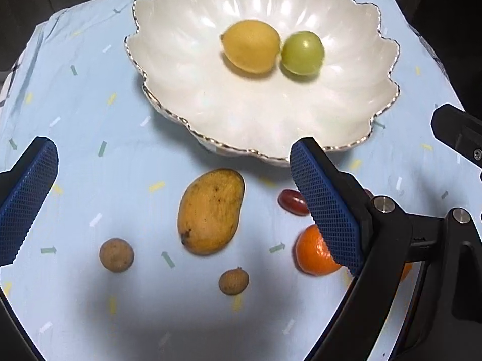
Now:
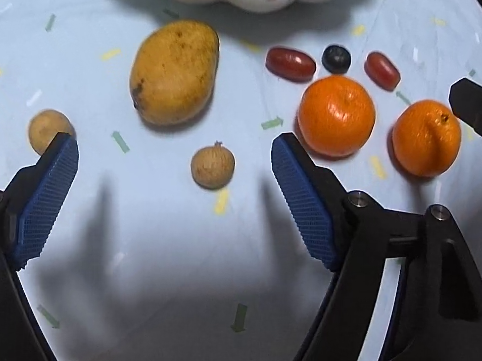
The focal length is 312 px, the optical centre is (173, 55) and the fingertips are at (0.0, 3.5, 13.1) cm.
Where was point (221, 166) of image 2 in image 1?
[240, 285]
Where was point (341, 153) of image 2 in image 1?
[323, 272]
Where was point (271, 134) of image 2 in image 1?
[276, 257]
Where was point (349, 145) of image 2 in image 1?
[329, 269]
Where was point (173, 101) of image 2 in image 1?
[211, 246]
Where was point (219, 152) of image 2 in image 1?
[239, 275]
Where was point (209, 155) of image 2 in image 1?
[232, 277]
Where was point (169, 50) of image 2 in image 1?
[209, 205]
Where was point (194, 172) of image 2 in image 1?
[221, 287]
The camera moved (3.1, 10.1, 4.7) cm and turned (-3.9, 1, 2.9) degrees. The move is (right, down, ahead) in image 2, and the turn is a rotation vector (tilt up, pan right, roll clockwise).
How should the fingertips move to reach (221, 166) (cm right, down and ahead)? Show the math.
Same point in image 1: (240, 285)
Lens distortion: too large to triangulate
Depth by eye ≈ 14.6 cm
Right of the camera ≈ 2.4 cm
Down from the camera ≈ 5.5 cm
Offset = (right, down, depth) - fingertips = (2.4, 5.5, 14.6) - (0.0, 3.5, 13.1) = (2.4, 2.0, 1.5) cm
If I closed now, would that point be between the fingertips? no
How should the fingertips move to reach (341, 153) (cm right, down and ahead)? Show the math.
Same point in image 1: (323, 272)
Lens distortion: too large to triangulate
Depth by eye ≈ 14.4 cm
Right of the camera ≈ 9.1 cm
Down from the camera ≈ 5.3 cm
Offset = (right, down, depth) - fingertips = (9.1, 5.3, 14.4) - (0.0, 3.5, 13.1) = (9.1, 1.8, 1.3) cm
If I closed now, would that point be between the fingertips? no
